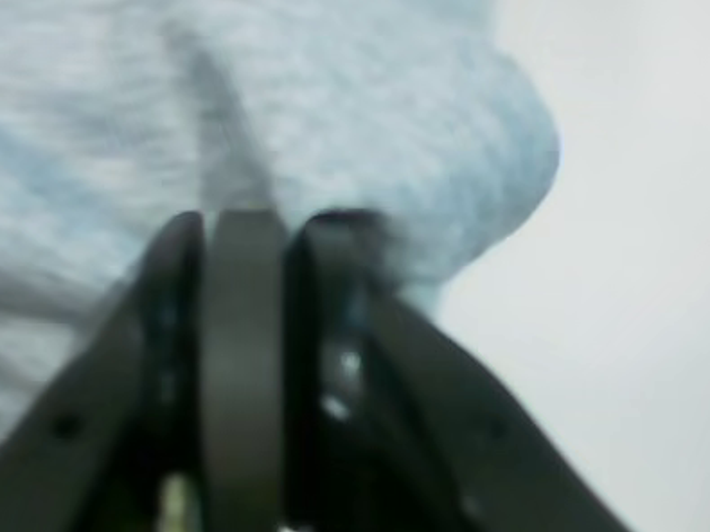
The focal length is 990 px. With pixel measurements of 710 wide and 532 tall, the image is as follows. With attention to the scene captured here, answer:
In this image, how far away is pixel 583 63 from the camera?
0.763 feet

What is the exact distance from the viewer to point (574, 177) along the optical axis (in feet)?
0.77

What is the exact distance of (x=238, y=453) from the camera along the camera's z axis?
9.2cm

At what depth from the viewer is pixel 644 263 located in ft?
0.80
